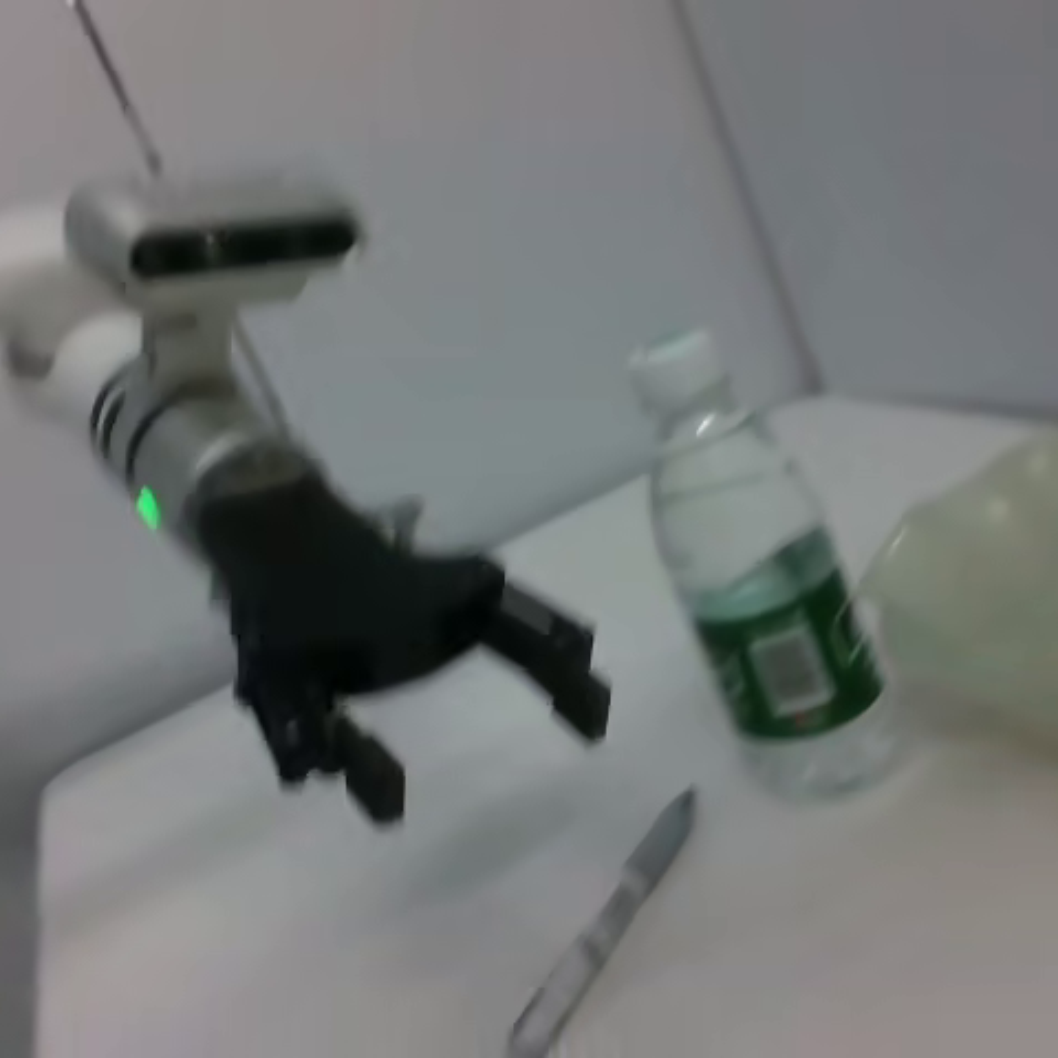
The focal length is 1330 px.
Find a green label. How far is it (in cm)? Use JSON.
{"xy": [794, 666], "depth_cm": 46.9}
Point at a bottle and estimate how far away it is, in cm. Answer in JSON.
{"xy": [739, 527], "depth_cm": 46.2}
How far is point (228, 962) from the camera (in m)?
0.56
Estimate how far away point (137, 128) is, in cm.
82.8
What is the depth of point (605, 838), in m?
0.53
